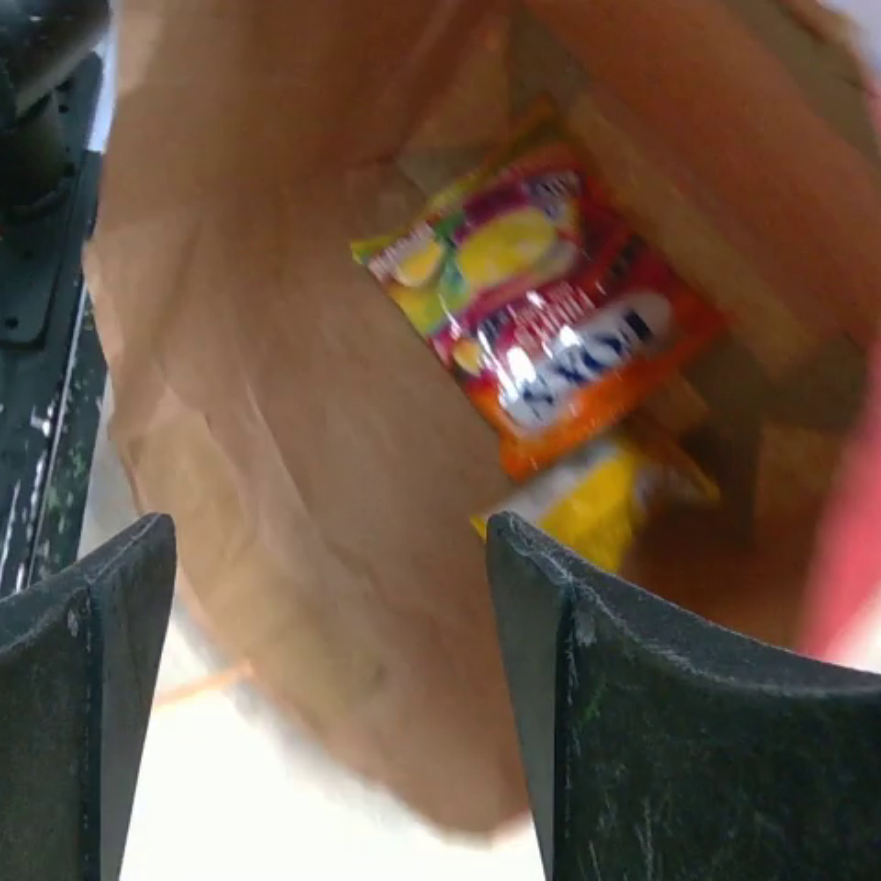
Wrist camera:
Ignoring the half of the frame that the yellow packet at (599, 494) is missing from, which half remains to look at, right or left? Right.
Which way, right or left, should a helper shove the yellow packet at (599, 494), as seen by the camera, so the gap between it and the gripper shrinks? Left.
